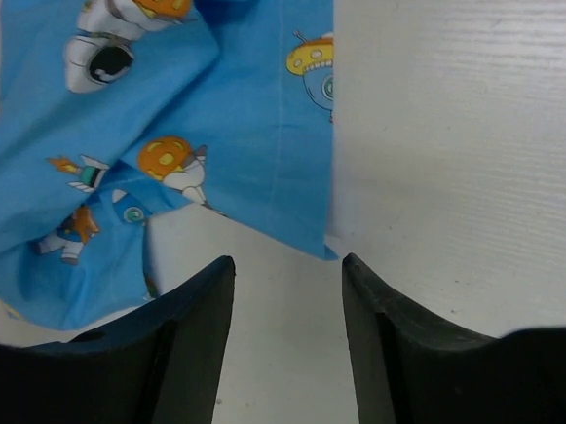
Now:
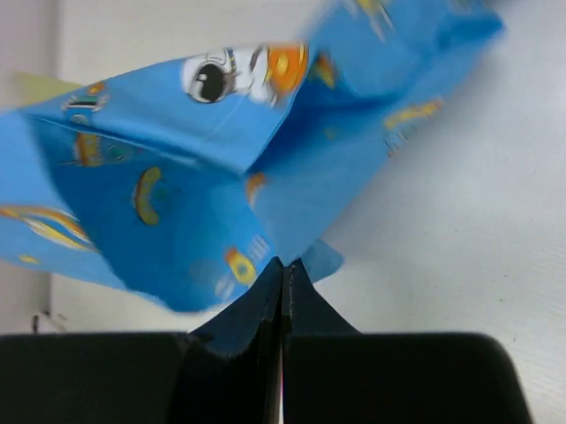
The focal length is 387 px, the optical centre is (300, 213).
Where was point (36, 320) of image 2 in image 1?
out of view
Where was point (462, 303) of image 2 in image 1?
hidden
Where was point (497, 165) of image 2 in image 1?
[438, 130]
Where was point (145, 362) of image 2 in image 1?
on the gripper
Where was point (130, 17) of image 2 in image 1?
out of view
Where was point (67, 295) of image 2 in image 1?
out of view
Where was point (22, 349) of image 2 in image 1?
on the gripper
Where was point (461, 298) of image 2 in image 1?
hidden
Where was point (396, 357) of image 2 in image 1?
on the gripper
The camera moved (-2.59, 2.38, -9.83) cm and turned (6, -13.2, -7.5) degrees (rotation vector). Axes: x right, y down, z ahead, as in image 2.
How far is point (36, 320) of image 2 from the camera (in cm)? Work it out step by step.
Same point in image 1: out of view, so can't triangulate
Depth ≈ 71.4 cm
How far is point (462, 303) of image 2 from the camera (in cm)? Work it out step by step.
Same point in image 1: hidden, so can't triangulate
Depth ≈ 28.7 cm
